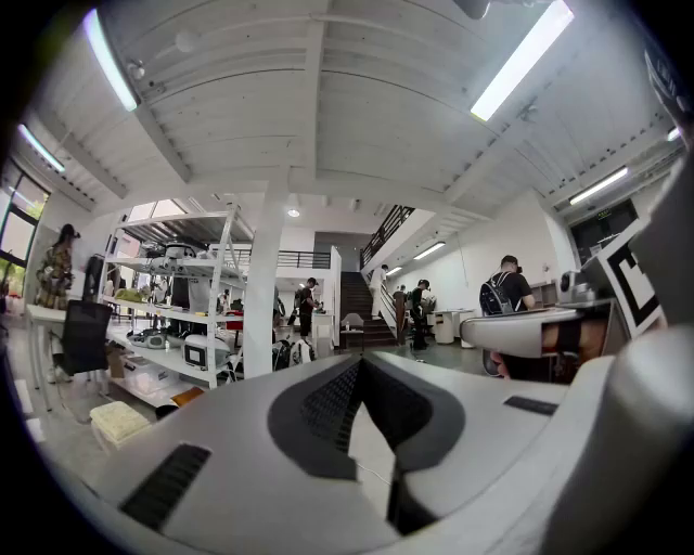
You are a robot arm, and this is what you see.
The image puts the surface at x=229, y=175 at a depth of 1.54 metres.
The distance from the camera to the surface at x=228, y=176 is 1.53 metres.
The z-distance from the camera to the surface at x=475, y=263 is 2.78 metres.
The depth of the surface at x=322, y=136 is 1.33 metres.
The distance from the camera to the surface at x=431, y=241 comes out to 3.76 metres.
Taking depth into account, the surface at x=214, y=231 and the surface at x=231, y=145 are 0.99 metres apart.
